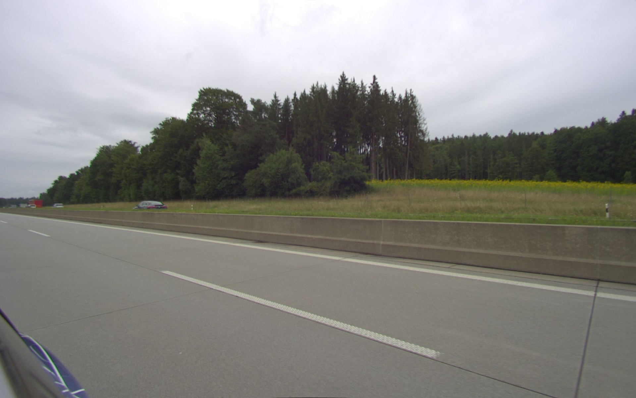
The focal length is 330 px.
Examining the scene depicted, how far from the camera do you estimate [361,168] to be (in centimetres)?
5024

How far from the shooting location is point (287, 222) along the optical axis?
38.8ft

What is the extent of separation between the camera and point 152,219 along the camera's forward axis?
19.7 m

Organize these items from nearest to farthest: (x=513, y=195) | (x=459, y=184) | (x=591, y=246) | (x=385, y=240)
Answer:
1. (x=591, y=246)
2. (x=385, y=240)
3. (x=513, y=195)
4. (x=459, y=184)

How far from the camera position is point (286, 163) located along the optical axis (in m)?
58.4

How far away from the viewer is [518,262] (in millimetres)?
6961

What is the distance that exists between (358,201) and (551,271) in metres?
39.0

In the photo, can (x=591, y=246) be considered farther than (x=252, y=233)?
No

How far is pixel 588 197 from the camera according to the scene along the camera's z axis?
30.3 m

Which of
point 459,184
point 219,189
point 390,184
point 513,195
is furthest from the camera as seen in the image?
point 219,189

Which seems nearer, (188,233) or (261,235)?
(261,235)

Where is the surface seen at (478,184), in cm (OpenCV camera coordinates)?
(2427, -185, 4847)

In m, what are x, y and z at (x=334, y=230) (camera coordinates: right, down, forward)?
(0.68, 0.99, 10.33)

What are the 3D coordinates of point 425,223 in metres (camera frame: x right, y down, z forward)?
(2.85, 0.64, 8.41)

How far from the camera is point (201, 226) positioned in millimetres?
15761

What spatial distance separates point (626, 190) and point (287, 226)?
40.1 metres

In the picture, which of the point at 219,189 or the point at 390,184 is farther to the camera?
the point at 219,189

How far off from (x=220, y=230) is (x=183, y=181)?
229 feet

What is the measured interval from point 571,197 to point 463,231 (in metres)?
31.5

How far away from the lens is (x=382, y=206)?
116ft

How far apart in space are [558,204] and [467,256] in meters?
26.3

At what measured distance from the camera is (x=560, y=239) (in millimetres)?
6545

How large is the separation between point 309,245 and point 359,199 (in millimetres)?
35762
